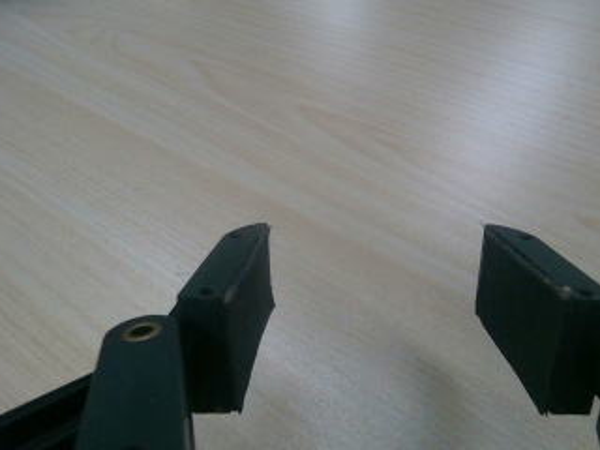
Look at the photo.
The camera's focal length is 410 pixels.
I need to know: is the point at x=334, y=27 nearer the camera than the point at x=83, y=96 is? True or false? false
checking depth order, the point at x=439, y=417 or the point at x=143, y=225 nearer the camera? the point at x=439, y=417
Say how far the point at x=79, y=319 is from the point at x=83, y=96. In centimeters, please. approximately 14.6 centimetres
